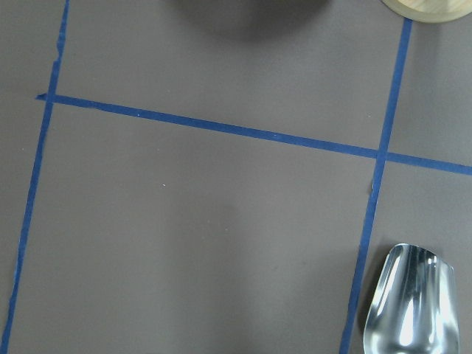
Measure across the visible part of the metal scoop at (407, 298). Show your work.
True size: about 8.8 cm
Edges: (373, 298), (455, 298)
Size in the image = 455 - 373 = 82 px
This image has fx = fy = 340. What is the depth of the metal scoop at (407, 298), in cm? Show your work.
Depth = focal length * true size / size in the image = 340 * 8.8 / 82 = 36.5 cm
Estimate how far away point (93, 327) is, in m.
0.409
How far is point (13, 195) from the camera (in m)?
0.418
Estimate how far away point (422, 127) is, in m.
0.385
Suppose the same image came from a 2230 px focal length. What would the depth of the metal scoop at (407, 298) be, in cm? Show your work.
Depth = focal length * true size / size in the image = 2230 * 8.8 / 82 = 239.3 cm
